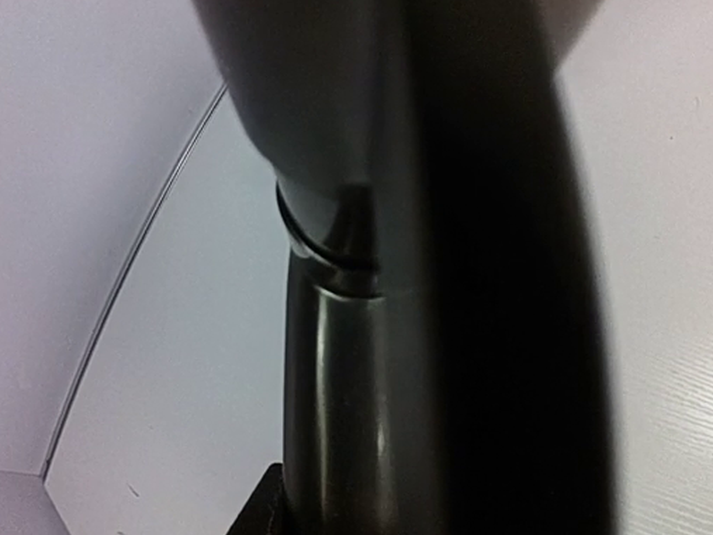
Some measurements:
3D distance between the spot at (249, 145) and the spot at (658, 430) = 19.6 inches
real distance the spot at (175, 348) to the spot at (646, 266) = 18.1 inches
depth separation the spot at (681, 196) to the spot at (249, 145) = 9.7 inches
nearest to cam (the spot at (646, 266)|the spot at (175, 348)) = the spot at (646, 266)
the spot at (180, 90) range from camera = 24.0 inches
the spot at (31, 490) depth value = 21.7 inches
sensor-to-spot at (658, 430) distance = 10.2 inches
